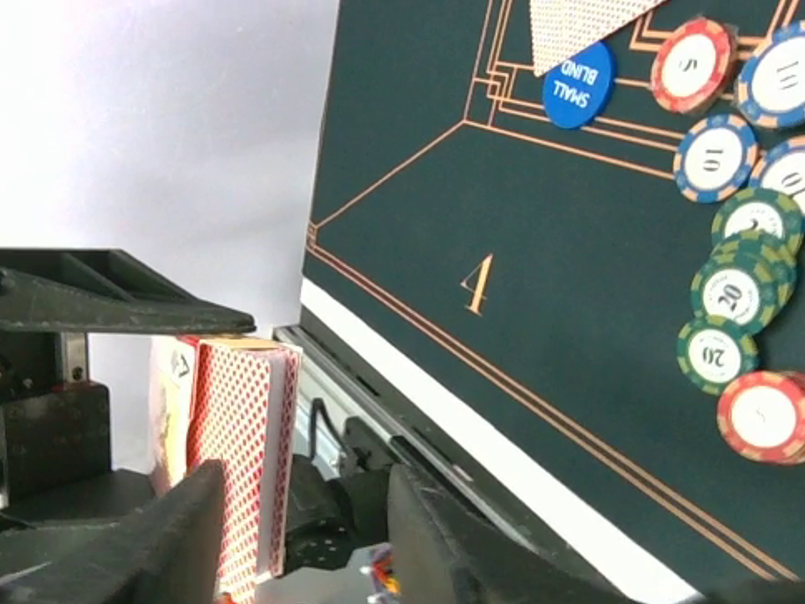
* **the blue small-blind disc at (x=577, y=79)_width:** 4.5 centimeters.
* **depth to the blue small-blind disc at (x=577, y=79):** 37.2 centimeters.
